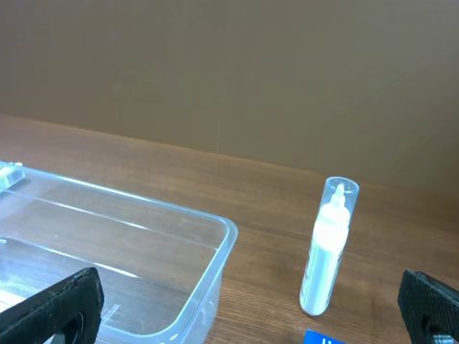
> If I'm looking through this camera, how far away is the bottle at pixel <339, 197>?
The camera sees the bottle at pixel <339, 197> at a depth of 27.0 cm.
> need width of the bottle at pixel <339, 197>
In reality, the bottle at pixel <339, 197> is 2.7 cm wide.
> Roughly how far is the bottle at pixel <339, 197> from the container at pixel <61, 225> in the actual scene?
Going straight from the bottle at pixel <339, 197> to the container at pixel <61, 225> covers 34.4 cm.
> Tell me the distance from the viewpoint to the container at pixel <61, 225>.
The container at pixel <61, 225> appears at a camera distance of 38.9 cm.
